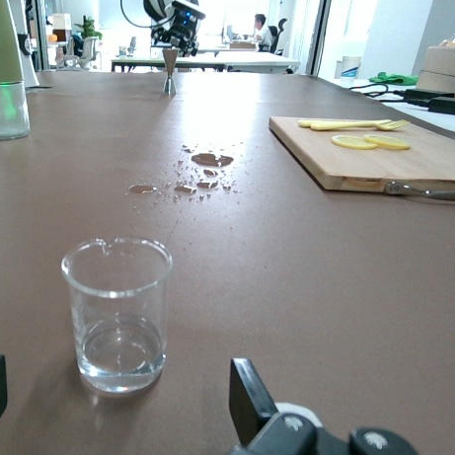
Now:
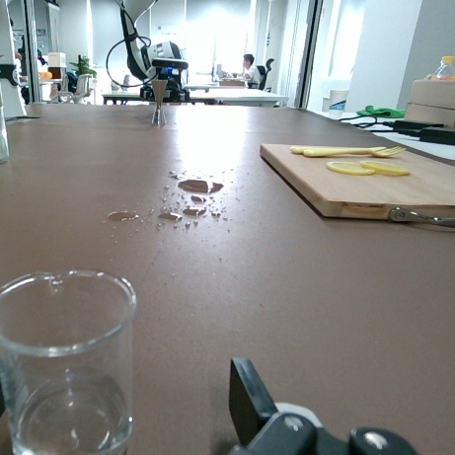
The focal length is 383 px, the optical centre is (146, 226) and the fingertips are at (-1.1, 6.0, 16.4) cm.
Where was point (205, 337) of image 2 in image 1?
[219, 292]
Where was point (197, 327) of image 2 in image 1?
[212, 284]
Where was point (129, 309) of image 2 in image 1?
[166, 267]
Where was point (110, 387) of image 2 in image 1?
[148, 327]
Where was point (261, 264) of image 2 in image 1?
[266, 232]
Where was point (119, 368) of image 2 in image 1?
[157, 312]
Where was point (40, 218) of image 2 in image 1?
[68, 191]
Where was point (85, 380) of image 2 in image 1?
[128, 322]
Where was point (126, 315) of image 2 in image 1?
[164, 271]
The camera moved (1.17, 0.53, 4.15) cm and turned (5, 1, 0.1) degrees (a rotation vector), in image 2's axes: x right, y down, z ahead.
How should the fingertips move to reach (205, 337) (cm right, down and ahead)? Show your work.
In image 1: (219, 292)
Lens distortion: small, but there's too little parallax to triangulate reliably
Depth ≈ 20.0 cm
Right of the camera = (x − centre x) × depth / focal length = (205 − 146) × 20.0 / 383 = 3.1 cm
Down from the camera = (y − centre y) × depth / focal length = (337 − 226) × 20.0 / 383 = 5.8 cm
Offset = (right, down, depth) − fingertips = (3.1, 5.8, 20.0) − (-1.1, 6.0, 16.4) = (4.2, -0.2, 3.6) cm
If I closed now, would that point be between the fingertips? no
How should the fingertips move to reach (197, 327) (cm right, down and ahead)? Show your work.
In image 1: (212, 284)
Lens distortion: small
With the camera's turn undone = (212, 284) rotated by (-5, -1, -0.1) degrees = (206, 318)
Disparity in x = 206 − 197 = 9 px, too small to triangulate
Depth ≈ 20.8 cm
Right of the camera = (x − centre x) × depth / focal length = (197 − 146) × 20.8 / 383 = 2.8 cm
Down from the camera = (y − centre y) × depth / focal length = (327 − 226) × 20.8 / 383 = 5.5 cm
Offset = (right, down, depth) − fingertips = (2.8, 5.5, 20.8) − (-1.1, 6.0, 16.4) = (3.9, -0.5, 4.4) cm
If I closed now, would that point be between the fingertips? no
